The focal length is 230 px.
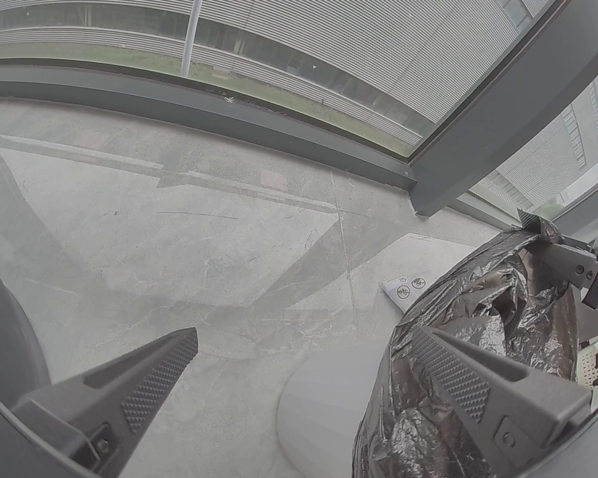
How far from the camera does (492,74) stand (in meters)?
0.353

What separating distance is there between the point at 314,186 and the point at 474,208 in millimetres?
676

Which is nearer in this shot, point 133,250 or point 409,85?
point 133,250

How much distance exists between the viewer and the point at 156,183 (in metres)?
0.316

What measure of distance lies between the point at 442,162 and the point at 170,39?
0.669 meters

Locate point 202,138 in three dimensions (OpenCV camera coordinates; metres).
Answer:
(-0.185, -0.188, 0.390)

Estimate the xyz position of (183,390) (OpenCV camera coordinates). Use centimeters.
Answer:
(-12.9, 17.3, 21.9)

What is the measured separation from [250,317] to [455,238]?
64.5 centimetres

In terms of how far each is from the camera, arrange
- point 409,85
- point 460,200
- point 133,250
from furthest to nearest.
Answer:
point 460,200 > point 409,85 > point 133,250

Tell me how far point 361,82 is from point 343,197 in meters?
0.256

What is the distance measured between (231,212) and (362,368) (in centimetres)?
31.5

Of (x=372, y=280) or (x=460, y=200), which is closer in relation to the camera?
(x=372, y=280)

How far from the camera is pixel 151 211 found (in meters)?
0.294

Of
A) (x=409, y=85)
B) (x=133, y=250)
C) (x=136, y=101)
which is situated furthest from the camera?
(x=409, y=85)

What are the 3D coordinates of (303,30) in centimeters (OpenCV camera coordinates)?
(0.7, -37.3, 31.4)

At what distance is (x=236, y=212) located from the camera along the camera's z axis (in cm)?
35.5

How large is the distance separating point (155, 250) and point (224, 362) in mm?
167

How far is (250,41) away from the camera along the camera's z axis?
1.068ft

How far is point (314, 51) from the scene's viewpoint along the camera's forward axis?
0.353 meters

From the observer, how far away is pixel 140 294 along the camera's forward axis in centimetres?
24.5

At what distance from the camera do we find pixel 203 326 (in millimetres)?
263

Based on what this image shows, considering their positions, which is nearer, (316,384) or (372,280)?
(316,384)

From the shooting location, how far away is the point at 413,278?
1.268ft
